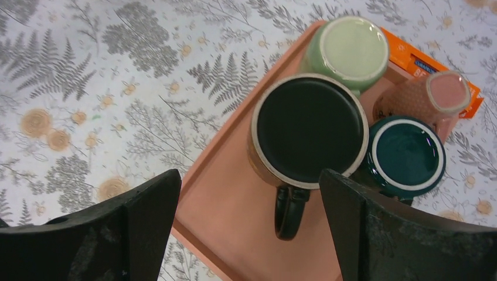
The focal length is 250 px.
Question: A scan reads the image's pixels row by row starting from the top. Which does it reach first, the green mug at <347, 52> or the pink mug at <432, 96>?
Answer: the green mug

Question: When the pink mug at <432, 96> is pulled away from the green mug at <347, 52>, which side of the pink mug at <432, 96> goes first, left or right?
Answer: right

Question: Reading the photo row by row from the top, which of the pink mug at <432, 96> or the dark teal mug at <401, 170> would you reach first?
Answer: the pink mug

